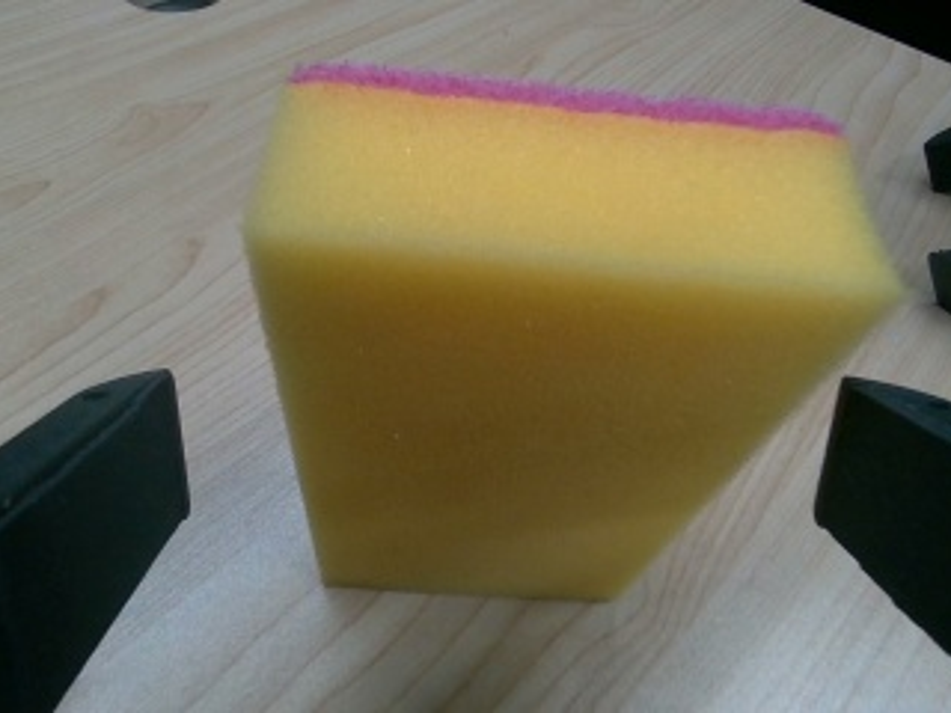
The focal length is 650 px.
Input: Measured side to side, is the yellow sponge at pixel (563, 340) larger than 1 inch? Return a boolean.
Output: True
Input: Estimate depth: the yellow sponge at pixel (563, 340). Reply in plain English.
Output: The distance between the lens and the yellow sponge at pixel (563, 340) is 2.9 inches.
